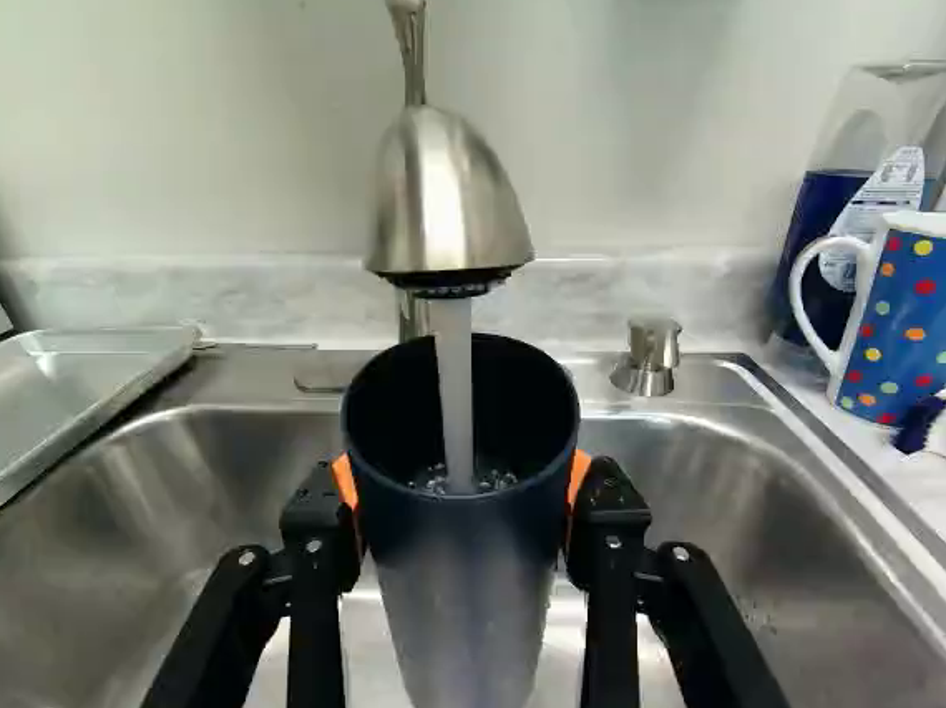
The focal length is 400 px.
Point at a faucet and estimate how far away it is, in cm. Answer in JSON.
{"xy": [641, 372], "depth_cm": 34.4}
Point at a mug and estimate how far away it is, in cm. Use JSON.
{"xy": [911, 324], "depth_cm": 25.7}
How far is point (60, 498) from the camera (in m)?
0.283
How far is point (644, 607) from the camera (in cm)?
11.3
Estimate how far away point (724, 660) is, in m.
0.089
